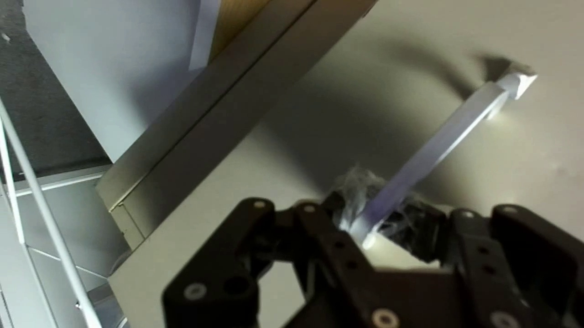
**Is the spot at <226, 52> nearer to the camera than the spot at <108, 36>, or the other way round? Reply in plain English.**
Measured from the camera, the closer of the spot at <108, 36> and the spot at <226, 52> is the spot at <226, 52>.

**Out of the spot at <378, 314> and the spot at <341, 161>, which one is the farther away? Reply in plain English.**
Measured from the camera, the farther of the spot at <378, 314> and the spot at <341, 161> is the spot at <341, 161>.

**How far do you reckon the spot at <378, 314> is from the spot at <78, 158>? Reply in plain English.**
As the crow flies, the spot at <378, 314> to the spot at <78, 158> is 1436 mm.

**Which object lies further away from the lens, the spot at <17, 103> or the spot at <78, 158>? Reply in plain English.**
Measured from the camera, the farther of the spot at <17, 103> and the spot at <78, 158> is the spot at <78, 158>.

**Depth estimate for the spot at <305, 206>, please. Reply in plain English.**
Seen from the camera, the spot at <305, 206> lies at a depth of 124 mm.

**Any idea how far the spot at <108, 36> is from the spot at <305, 206>? Reply in plain English.**
The direct distance between the spot at <108, 36> and the spot at <305, 206> works out to 481 mm.

**what's the real distance the spot at <341, 161> to the spot at <226, 52>
Reply in plain English.**
Measured in 3D, the distance from the spot at <341, 161> to the spot at <226, 52> is 166 mm.

